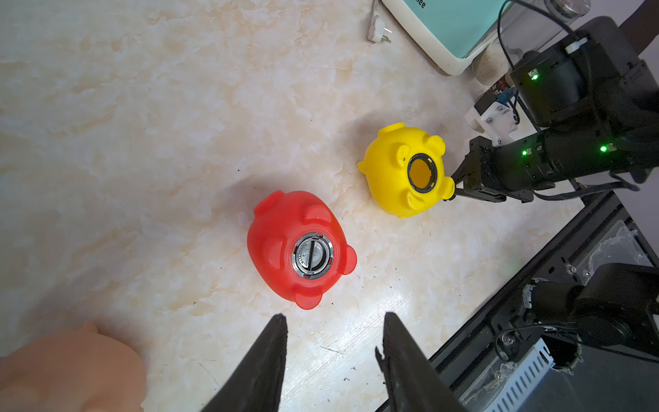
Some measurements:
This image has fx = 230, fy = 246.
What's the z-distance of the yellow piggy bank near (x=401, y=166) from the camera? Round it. Approximately 0.27 m
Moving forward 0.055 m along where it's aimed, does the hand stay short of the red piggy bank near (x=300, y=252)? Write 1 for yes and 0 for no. 1
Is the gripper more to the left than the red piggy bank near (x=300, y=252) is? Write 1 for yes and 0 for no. 0
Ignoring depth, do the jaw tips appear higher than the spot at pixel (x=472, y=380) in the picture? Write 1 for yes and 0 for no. 1
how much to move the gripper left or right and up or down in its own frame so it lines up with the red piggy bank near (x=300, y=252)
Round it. 0.03 m to the left, 0.06 m down
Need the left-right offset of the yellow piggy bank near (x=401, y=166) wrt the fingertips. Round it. 0.08 m to the right
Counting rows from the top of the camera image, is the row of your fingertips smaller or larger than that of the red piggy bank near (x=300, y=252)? Larger
